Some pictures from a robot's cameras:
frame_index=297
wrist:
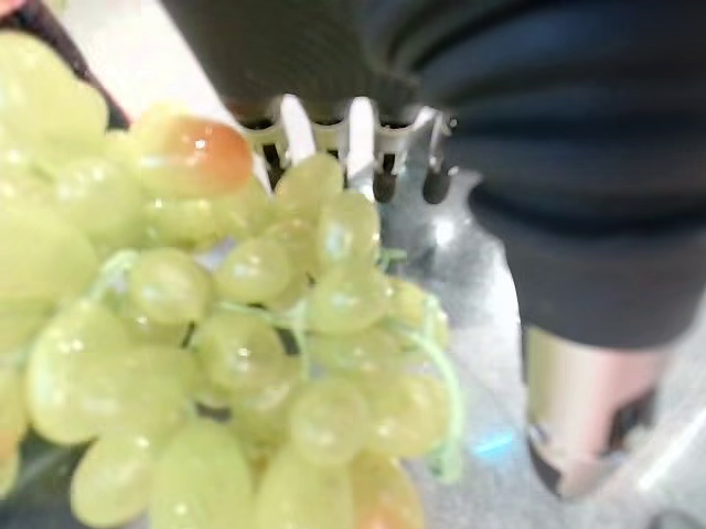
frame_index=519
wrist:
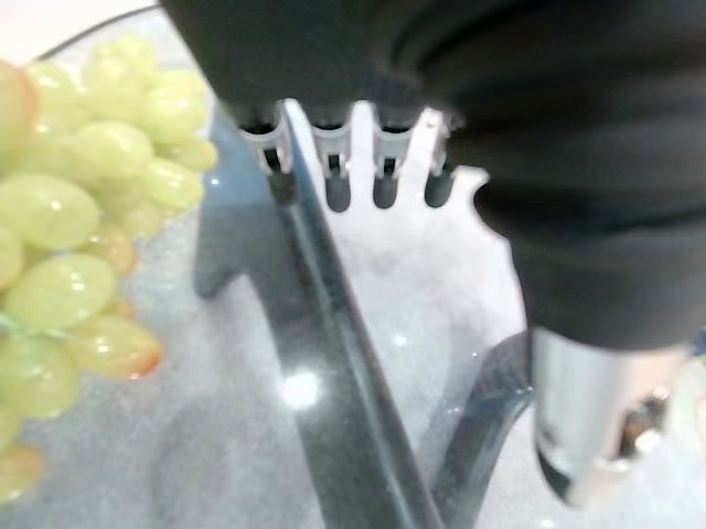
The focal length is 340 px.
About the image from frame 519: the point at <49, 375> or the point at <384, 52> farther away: the point at <49, 375>
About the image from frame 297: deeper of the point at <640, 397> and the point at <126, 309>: the point at <126, 309>
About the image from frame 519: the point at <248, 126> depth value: 99 mm
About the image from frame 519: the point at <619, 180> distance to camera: 52 mm
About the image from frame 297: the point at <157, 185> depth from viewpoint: 93 mm
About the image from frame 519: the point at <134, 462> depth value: 148 mm
